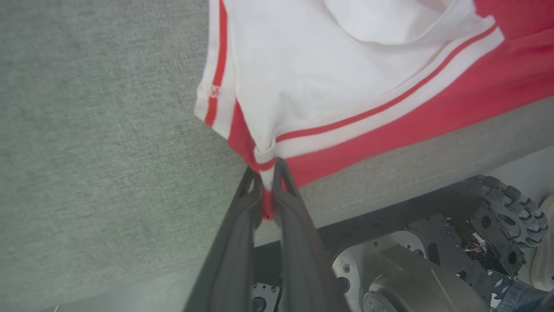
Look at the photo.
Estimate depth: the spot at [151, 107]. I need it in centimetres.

Around 11.0 centimetres

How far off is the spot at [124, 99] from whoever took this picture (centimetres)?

Around 10.6 centimetres

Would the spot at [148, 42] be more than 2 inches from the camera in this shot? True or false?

True

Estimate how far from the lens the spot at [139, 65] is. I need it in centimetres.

Around 10.3 centimetres

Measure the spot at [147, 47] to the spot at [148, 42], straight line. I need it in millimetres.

Around 2 millimetres

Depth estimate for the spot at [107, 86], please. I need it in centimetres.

Around 10.2 centimetres

